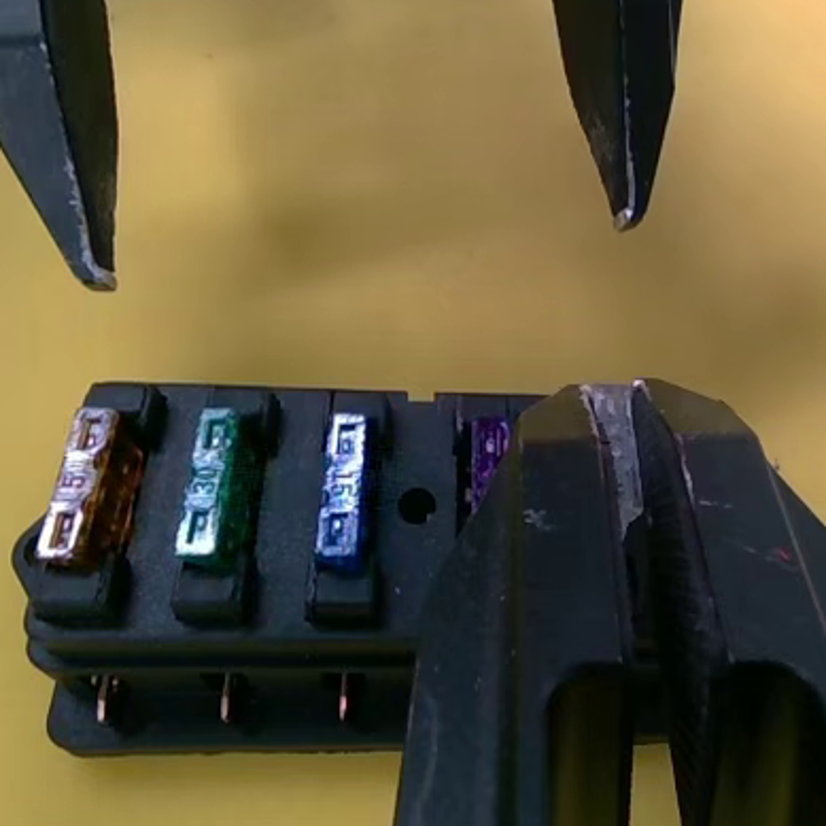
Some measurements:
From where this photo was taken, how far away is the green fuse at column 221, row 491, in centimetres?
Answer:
10.6 centimetres.
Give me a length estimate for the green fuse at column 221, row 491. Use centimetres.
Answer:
2.0 centimetres.
